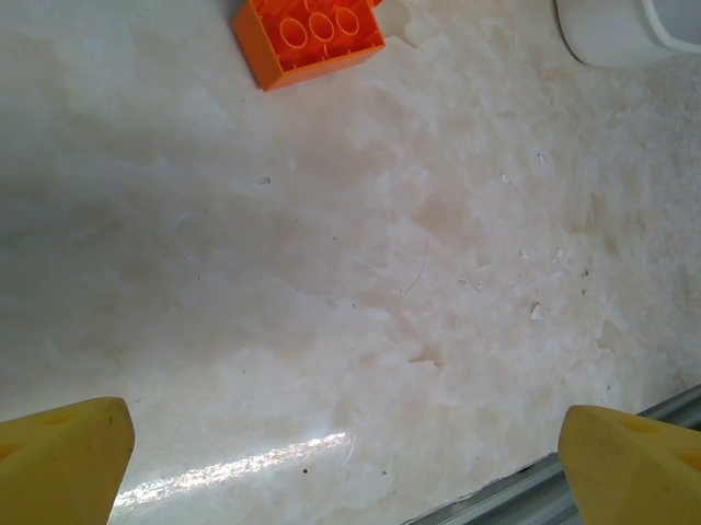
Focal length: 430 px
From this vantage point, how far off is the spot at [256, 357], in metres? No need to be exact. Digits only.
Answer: 0.18
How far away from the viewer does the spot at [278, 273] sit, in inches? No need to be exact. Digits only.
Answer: 8
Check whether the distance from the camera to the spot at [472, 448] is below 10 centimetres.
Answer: No
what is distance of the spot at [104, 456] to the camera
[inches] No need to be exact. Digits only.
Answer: 3
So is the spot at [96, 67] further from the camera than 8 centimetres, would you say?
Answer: Yes
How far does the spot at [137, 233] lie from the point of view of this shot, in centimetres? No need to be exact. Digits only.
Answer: 16
